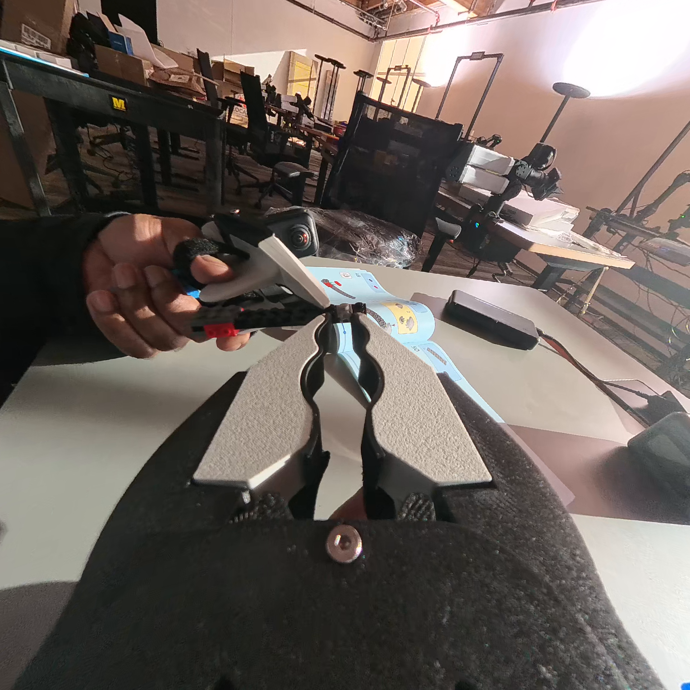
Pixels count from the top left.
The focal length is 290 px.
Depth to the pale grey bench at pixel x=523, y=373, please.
1.2 feet.
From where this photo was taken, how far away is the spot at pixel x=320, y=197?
9.4 feet.
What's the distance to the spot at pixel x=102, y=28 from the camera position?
5.4 feet.
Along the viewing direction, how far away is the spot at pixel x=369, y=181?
4.0 feet.
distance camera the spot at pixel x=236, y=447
0.2 feet.
